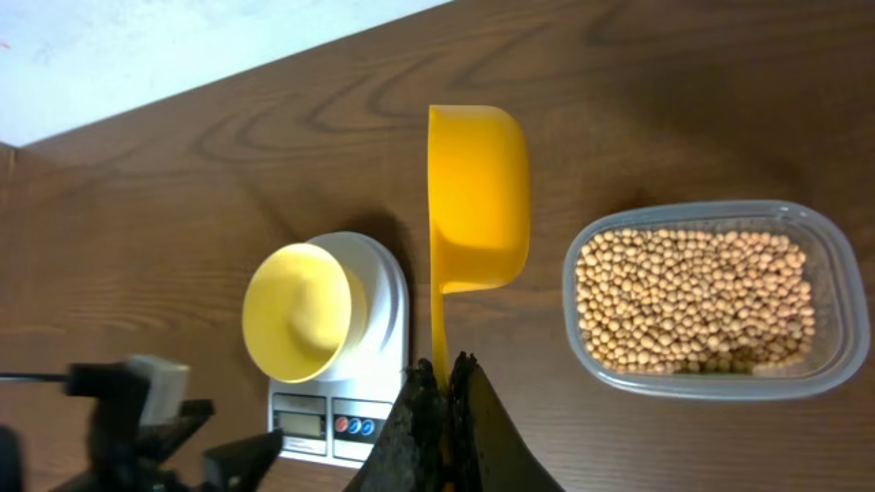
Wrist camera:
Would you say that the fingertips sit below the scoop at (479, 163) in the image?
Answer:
yes
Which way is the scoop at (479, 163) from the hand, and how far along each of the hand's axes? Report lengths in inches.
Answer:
right: 0.4in, up: 1.7in, forward: 1.4in
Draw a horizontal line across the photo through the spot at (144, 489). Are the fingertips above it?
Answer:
yes
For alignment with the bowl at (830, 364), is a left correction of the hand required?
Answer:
no
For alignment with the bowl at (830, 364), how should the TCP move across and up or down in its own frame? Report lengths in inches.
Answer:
right: 8.7in, down: 3.6in
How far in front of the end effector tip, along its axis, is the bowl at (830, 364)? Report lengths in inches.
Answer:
4.9in
